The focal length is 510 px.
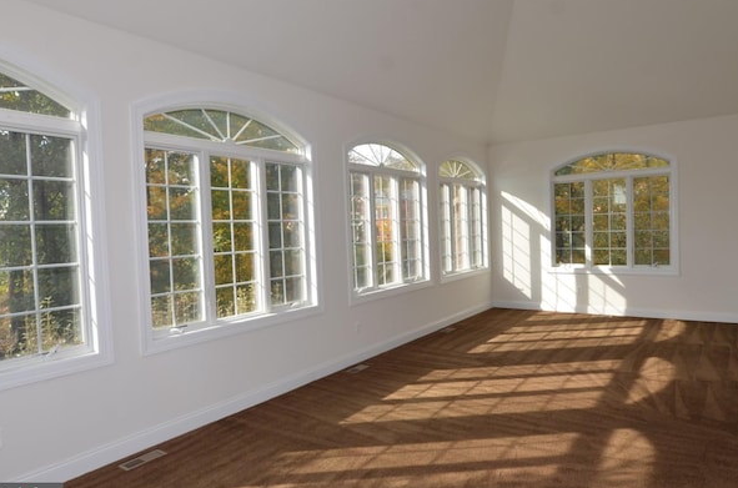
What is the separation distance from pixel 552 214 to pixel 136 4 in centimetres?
665

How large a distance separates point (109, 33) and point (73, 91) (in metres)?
0.51

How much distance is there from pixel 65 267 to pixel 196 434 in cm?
149

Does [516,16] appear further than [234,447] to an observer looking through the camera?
Yes

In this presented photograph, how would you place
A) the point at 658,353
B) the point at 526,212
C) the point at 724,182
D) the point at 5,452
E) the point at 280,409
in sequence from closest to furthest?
the point at 5,452 → the point at 280,409 → the point at 658,353 → the point at 724,182 → the point at 526,212

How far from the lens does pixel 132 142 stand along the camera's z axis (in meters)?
3.54

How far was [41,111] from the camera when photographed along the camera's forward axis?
3.16 meters

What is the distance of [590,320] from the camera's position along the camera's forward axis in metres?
7.36

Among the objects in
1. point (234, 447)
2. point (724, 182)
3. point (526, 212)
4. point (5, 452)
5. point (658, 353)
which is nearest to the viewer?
point (5, 452)

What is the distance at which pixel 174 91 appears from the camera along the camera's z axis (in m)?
3.78

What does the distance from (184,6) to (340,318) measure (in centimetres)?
315

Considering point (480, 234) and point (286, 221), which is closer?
point (286, 221)

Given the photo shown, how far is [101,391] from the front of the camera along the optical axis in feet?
10.9

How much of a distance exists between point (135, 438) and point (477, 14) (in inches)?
198

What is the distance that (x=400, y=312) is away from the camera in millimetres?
6288

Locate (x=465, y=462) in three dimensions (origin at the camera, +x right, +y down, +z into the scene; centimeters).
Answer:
(60, 137, 319)

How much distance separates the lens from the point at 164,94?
3716 millimetres

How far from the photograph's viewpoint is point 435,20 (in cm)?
506

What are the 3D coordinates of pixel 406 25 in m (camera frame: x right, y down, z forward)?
(0.36, -2.09, 4.90)

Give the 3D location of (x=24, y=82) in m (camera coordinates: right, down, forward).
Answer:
(-2.06, -0.96, 3.09)

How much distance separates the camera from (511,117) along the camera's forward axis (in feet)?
25.3

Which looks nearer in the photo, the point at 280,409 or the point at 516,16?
the point at 280,409

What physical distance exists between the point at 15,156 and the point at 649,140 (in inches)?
295
